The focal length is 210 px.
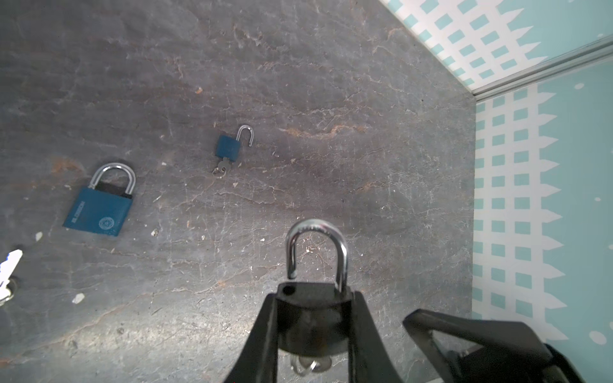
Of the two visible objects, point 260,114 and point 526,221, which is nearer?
point 260,114

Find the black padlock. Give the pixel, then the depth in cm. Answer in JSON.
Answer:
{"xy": [311, 321], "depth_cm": 8.0}

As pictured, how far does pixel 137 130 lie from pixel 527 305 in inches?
32.37

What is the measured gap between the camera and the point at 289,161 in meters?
0.311

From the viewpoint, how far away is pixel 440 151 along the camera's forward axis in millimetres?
535

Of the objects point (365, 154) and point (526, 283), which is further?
point (526, 283)

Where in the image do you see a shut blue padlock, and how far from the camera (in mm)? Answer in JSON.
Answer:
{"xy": [99, 209], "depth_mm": 193}

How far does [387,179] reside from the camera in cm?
42.1

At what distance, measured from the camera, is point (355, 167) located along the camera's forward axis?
0.379 meters

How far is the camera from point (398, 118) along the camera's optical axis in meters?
0.455

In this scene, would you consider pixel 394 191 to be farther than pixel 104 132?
Yes

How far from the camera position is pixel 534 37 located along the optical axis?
51.2cm

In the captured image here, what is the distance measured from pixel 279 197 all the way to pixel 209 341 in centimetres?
17.6

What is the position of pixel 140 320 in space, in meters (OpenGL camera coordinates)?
(-0.169, -0.127, -0.212)

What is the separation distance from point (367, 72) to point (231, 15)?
0.252 meters

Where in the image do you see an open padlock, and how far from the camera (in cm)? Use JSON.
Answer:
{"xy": [228, 147], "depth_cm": 26.0}

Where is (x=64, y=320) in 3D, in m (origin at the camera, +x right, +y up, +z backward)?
(-0.214, -0.111, -0.186)

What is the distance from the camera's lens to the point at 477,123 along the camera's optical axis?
2.181 feet

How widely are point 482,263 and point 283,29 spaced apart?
2.395 ft

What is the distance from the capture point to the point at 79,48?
0.204 meters
